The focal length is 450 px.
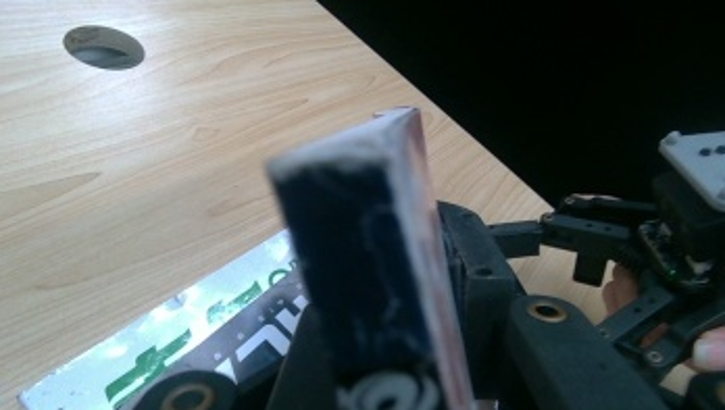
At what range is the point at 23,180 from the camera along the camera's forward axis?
0.771 feet

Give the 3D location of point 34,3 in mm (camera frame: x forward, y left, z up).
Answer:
(321, 231, 142)

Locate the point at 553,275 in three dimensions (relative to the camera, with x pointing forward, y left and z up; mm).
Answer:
(368, -157, -58)

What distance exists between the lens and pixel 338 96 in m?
0.403

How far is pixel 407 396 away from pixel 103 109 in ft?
0.996

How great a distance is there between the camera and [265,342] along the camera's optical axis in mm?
206

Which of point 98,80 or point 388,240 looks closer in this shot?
point 388,240

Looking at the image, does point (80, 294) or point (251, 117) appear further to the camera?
point (251, 117)

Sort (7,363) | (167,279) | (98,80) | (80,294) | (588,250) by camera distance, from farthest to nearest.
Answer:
1. (98,80)
2. (588,250)
3. (167,279)
4. (80,294)
5. (7,363)

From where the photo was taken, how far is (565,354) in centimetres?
6.1

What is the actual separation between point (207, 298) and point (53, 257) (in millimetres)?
78

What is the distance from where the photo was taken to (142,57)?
33.1 cm

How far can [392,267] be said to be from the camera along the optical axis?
43 millimetres

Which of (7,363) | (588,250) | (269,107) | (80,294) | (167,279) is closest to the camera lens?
(7,363)

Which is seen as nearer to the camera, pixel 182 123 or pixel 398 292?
pixel 398 292

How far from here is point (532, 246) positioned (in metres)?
0.275

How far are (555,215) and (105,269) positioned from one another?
25.3 centimetres

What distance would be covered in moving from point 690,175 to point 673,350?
0.083m

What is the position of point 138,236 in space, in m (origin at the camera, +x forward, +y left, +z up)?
(0.242, 0.120, -0.017)

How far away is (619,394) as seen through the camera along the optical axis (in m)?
0.053

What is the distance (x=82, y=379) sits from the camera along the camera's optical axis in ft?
0.570

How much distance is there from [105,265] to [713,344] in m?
0.292

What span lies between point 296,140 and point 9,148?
0.173 metres
